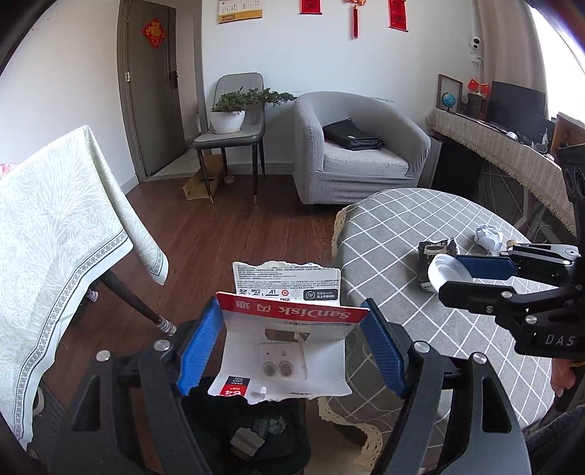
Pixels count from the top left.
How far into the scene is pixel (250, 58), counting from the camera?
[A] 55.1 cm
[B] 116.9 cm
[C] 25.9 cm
B
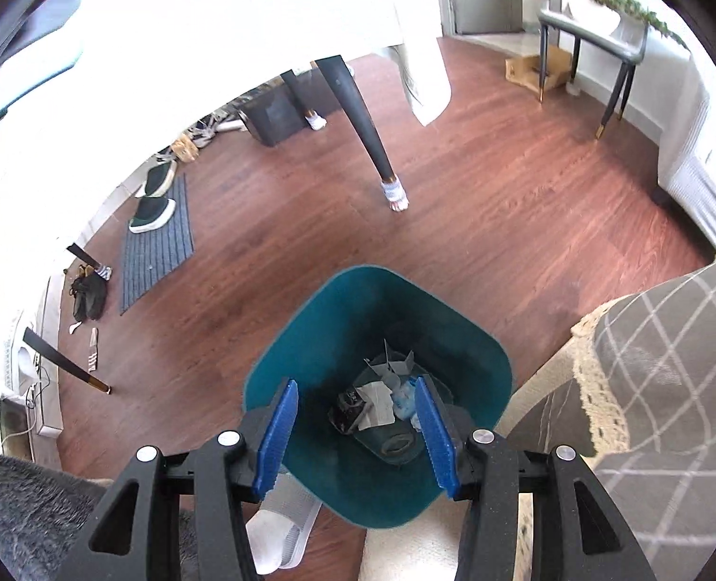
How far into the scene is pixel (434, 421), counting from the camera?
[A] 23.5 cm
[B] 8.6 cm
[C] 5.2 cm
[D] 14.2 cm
B
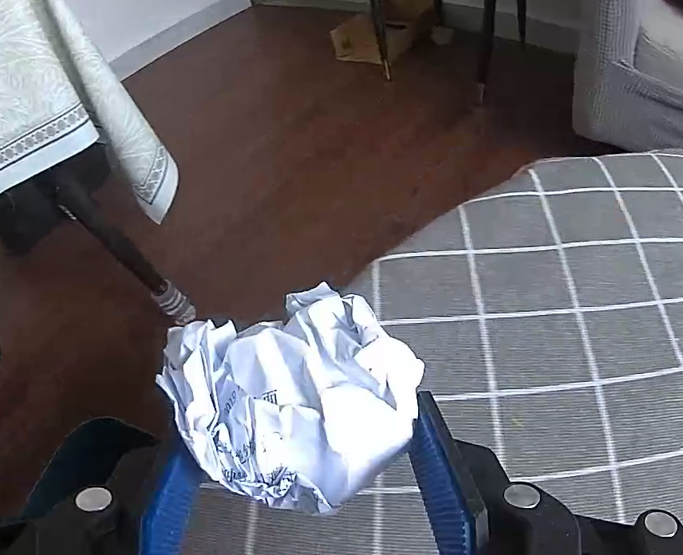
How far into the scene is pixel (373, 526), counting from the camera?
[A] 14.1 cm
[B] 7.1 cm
A
